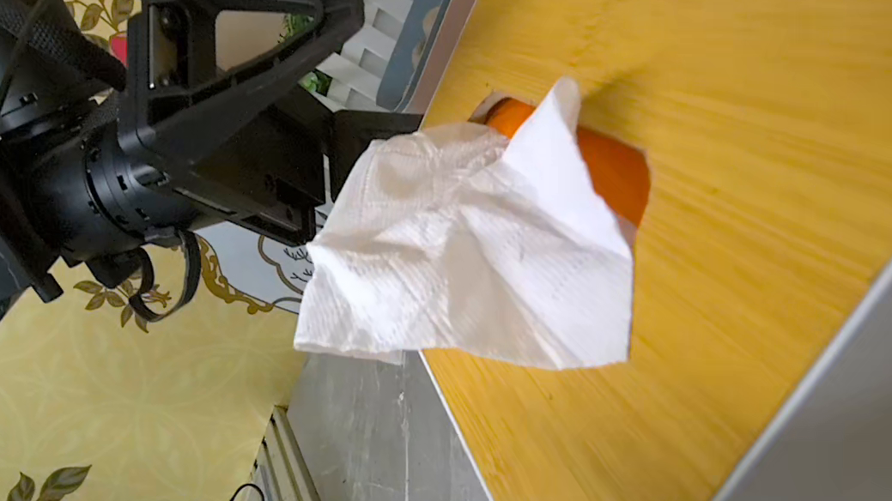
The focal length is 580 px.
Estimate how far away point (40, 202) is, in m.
0.26
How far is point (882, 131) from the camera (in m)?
0.09
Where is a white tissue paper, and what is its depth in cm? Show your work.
Location: (469, 250)
Edge pixels: (330, 214), (622, 226)
Size in pixels = sqrt((622 - 330)^2 + (226 - 214)^2) = 292 px
True size: about 6.8 cm
Depth = focal length * true size / size in pixels = 580 * 6.8 / 292 = 13.5 cm
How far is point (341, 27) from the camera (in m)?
0.20
